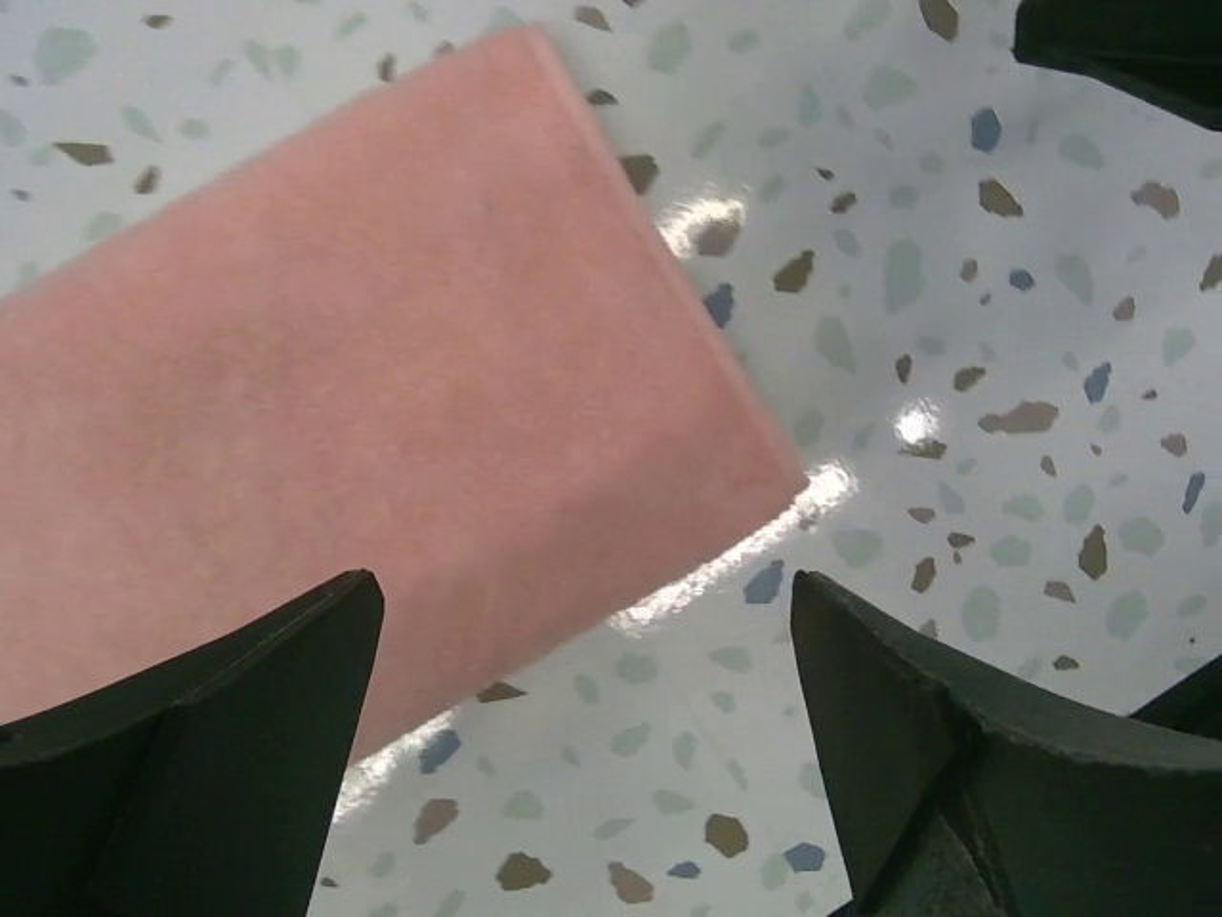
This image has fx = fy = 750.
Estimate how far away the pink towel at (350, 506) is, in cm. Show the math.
Physical size ≈ 20.2 cm
Endpoints: (178, 202), (460, 698)
Apparent size = √((460 − 178)² + (698 − 202)²) = 571 px
Distance = focal length × physical size ÷ apparent size = 750 × 20.2 ÷ 571 = 26.5 cm
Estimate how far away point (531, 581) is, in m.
0.27
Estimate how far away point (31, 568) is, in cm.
25.9
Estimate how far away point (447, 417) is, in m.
0.26
